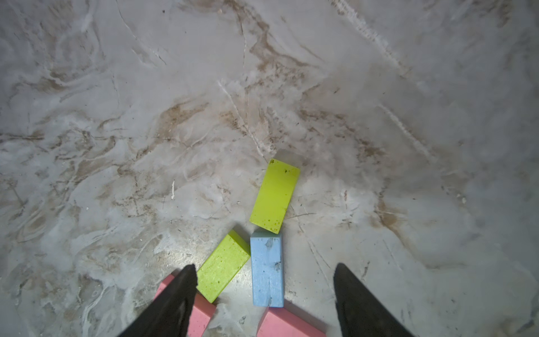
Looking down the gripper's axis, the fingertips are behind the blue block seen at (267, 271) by 5.5 centimeters.
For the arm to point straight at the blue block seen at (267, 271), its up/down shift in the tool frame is 7.2 centimeters down.
